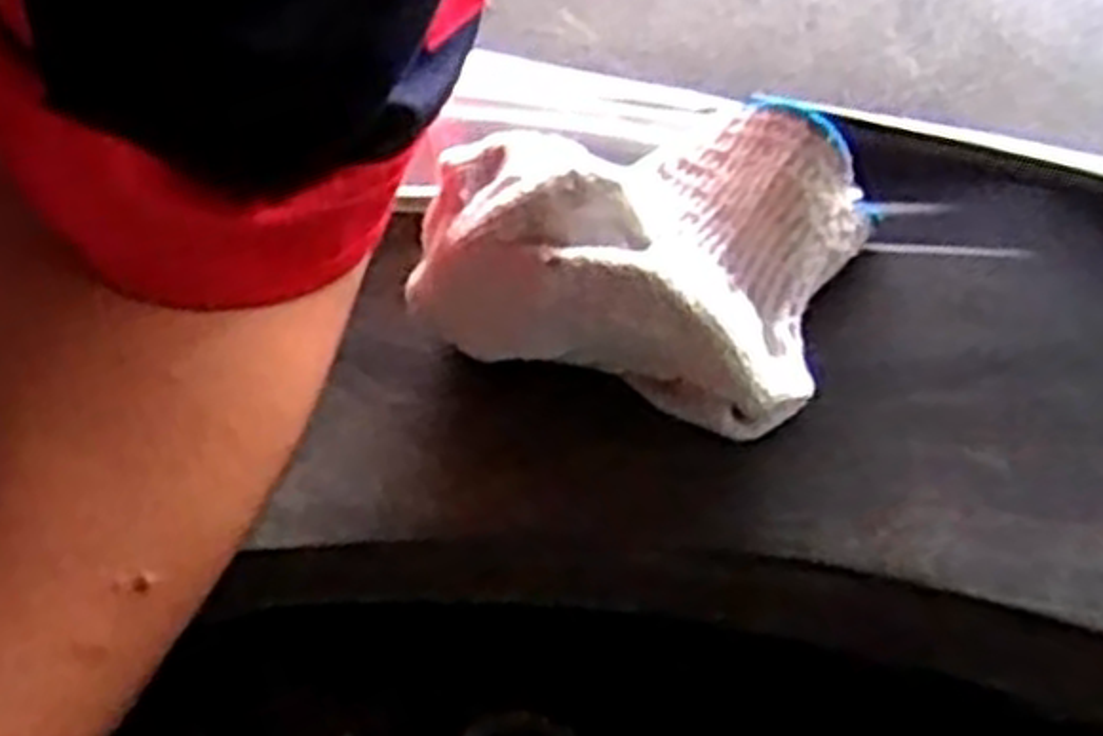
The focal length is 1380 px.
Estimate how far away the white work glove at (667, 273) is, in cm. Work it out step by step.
Edges: (422, 235), (870, 235)
Actual size ~ 11.2 cm
Size in the image = 870 - 422 = 448 px
Depth = focal length * actual size / size in the image = 1380 * 11.2 / 448 = 34.5 cm
